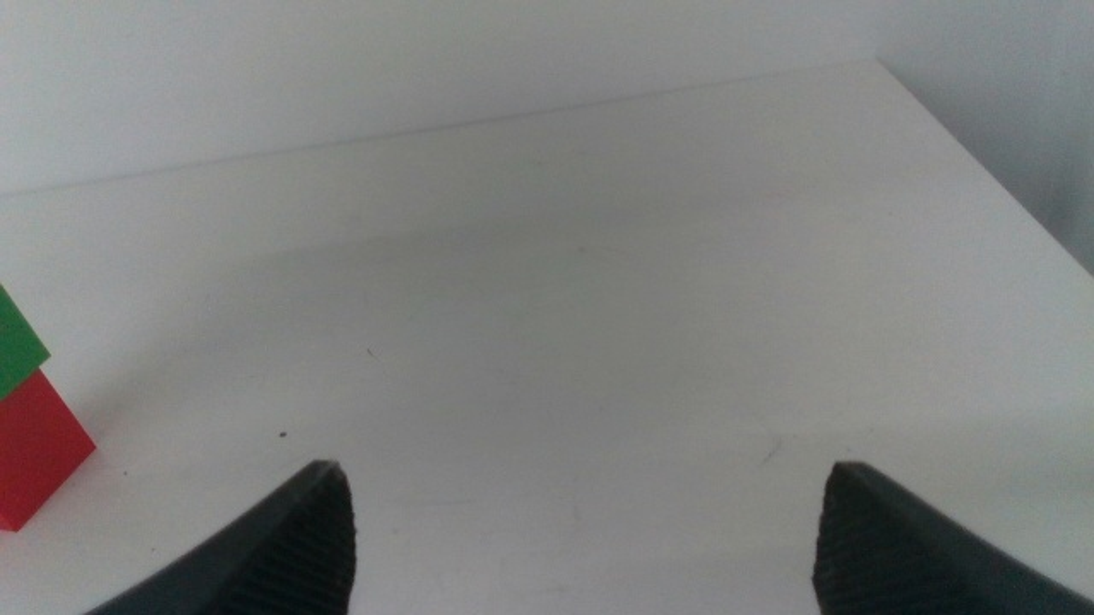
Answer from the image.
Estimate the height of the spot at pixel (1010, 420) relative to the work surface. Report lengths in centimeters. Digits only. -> 0.0
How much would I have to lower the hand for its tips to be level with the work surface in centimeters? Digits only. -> 14.2
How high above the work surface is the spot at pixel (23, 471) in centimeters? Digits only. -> 2.0
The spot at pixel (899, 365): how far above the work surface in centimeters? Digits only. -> 0.0
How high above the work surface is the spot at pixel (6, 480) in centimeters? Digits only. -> 2.3
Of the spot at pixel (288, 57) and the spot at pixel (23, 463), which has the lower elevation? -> spot at pixel (23, 463)
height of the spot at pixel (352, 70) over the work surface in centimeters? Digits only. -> 5.5
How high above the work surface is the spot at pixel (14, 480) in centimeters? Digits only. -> 2.0
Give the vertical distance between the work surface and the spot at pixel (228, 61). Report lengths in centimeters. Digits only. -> 7.7
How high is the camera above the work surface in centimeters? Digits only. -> 23.7
